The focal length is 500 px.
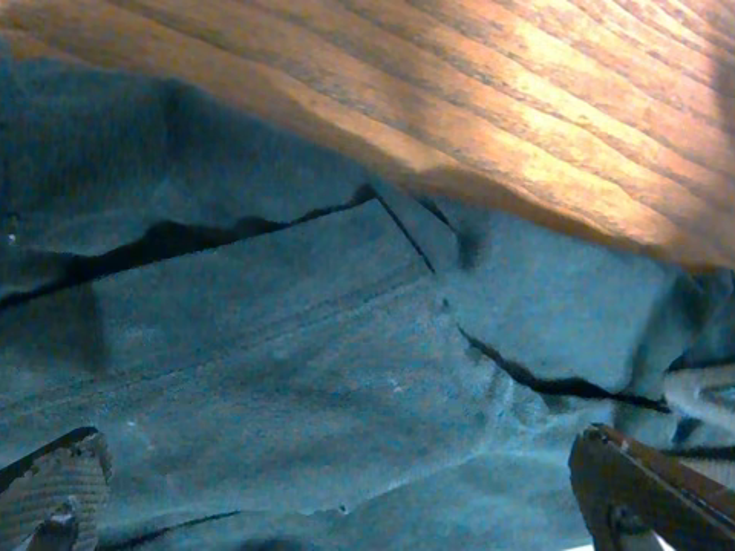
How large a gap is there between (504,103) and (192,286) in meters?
0.112

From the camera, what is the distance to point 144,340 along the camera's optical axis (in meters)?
0.118

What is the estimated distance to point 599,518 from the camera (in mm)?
89

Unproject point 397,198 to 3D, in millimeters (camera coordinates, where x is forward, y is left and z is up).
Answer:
(140, -8, 22)

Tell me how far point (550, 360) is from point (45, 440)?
0.166 meters

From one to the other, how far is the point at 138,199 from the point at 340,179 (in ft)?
0.169

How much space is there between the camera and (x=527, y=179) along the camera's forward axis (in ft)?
0.567

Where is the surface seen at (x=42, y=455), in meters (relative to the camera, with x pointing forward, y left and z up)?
(0.075, 0.051, -0.028)

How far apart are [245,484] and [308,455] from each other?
2.0 centimetres

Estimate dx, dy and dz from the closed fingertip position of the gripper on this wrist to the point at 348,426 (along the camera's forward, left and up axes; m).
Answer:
(0.058, 0.000, -0.012)

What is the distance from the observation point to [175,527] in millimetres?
150

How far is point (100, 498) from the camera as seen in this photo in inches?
3.56

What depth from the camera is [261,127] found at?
0.400 feet

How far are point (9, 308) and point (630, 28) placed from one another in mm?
204

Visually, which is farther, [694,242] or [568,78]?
[694,242]

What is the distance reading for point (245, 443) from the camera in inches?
5.44

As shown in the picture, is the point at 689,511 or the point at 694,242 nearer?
the point at 689,511

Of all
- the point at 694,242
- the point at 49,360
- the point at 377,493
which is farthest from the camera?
the point at 694,242

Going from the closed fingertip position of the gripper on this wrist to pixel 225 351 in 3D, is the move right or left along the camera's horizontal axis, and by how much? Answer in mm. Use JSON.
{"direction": "left", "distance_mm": 31}

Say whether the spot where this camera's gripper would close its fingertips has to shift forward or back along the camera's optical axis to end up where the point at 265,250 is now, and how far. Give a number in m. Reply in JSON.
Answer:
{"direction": "forward", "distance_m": 0.031}

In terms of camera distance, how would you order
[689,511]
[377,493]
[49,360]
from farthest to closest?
[377,493] → [49,360] → [689,511]

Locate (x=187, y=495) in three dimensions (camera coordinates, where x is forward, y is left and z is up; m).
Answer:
(0.135, 0.050, -0.061)

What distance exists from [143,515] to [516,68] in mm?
173

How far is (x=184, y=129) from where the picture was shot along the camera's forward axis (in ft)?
0.369

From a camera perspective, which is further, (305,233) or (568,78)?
(568,78)

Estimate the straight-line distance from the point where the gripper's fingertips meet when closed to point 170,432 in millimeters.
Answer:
57

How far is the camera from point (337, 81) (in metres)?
0.138
